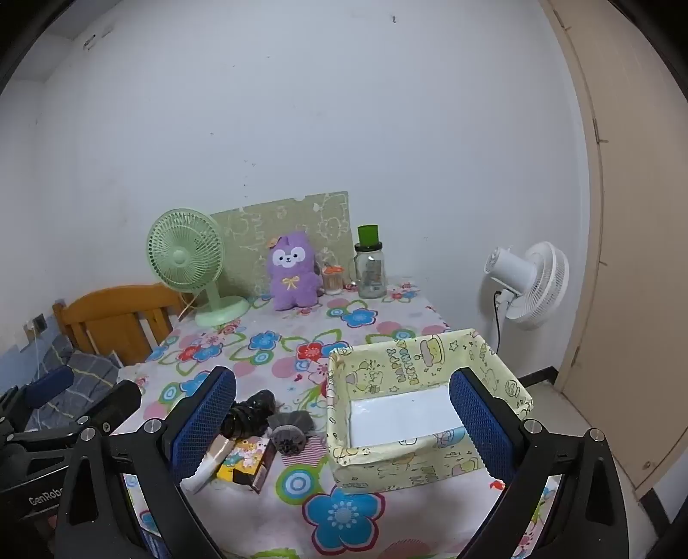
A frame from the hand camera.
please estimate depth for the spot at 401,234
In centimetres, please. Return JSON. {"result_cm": 78.7}
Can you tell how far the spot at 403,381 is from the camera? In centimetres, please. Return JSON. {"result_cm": 33.6}
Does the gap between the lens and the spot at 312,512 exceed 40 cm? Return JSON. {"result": false}
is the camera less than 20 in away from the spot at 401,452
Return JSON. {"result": true}
